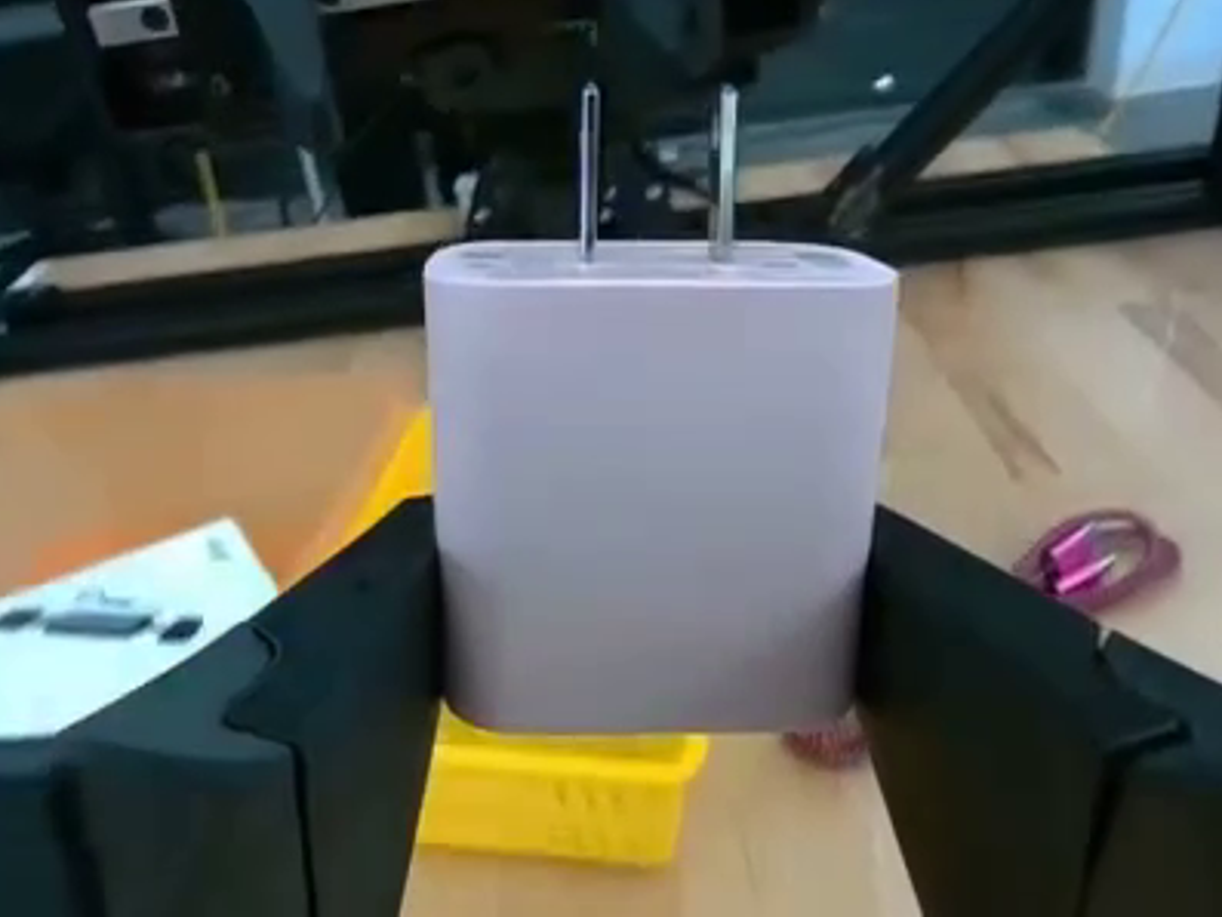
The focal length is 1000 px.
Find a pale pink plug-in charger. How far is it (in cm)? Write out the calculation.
Pixel: (663, 487)
Opposite edges: (432, 410), (884, 410)
Apparent span = 884 - 432 = 452 px
True span ~ 3.7 cm
Depth = focal length * true span / apparent span = 1000 * 3.7 / 452 = 8.2 cm
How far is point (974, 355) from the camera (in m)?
0.447
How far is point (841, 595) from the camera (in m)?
0.085
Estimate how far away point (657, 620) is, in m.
0.085
